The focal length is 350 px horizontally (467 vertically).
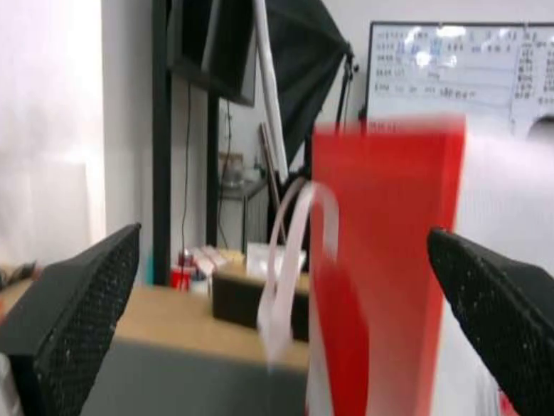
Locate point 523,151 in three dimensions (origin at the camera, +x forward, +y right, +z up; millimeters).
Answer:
(155, 105, 18)

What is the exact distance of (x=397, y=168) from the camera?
0.17 m

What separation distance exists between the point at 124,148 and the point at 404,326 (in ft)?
2.91

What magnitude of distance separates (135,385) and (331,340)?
0.37m

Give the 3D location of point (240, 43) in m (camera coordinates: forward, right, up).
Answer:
(1.295, -0.139, 0.457)

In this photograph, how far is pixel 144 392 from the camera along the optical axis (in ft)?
1.58

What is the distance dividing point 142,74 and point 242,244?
1.06m

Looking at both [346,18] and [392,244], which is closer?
[392,244]

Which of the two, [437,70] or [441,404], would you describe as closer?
[441,404]

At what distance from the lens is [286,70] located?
1332mm

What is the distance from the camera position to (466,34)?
8.029ft

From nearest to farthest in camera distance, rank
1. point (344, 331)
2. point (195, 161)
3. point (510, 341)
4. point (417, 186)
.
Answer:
point (510, 341), point (417, 186), point (344, 331), point (195, 161)

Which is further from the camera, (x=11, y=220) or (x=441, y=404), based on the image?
(x=11, y=220)

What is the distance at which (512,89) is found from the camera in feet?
7.85

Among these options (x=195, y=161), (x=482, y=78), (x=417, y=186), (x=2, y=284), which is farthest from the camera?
(x=482, y=78)

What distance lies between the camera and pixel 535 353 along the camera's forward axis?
0.08 m

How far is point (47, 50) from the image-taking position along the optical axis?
798 mm

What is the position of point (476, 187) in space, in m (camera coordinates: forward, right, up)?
(0.152, 0.084, 0.006)

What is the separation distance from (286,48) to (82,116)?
2.545ft

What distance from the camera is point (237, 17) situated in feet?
3.98

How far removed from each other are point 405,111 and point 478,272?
269.8cm

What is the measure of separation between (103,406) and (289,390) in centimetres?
26.4

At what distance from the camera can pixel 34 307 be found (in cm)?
7.5
